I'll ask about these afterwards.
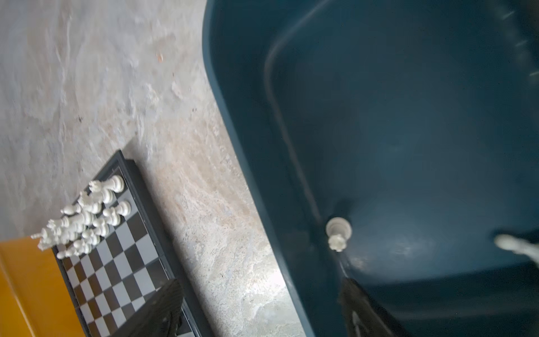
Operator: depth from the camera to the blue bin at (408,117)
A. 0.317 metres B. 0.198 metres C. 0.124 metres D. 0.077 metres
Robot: C
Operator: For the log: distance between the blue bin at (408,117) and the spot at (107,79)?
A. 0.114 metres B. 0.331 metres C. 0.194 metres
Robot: B
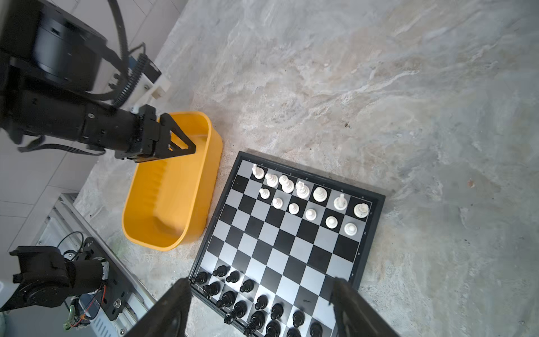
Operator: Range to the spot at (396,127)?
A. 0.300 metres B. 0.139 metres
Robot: A
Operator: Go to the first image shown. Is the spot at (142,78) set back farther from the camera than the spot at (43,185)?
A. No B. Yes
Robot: A
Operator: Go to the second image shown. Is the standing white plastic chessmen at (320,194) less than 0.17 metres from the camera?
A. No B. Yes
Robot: A
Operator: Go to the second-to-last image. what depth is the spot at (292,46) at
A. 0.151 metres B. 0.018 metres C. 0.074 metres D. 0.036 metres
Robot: A
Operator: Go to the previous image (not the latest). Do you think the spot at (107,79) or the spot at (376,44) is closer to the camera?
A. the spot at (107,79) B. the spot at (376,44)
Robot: B
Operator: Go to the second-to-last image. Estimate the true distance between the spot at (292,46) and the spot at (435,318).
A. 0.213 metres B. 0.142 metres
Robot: A
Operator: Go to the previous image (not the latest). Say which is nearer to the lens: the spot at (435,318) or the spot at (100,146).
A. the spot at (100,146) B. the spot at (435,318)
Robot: B
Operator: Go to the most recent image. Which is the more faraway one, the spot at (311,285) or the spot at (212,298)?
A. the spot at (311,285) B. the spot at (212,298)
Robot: B
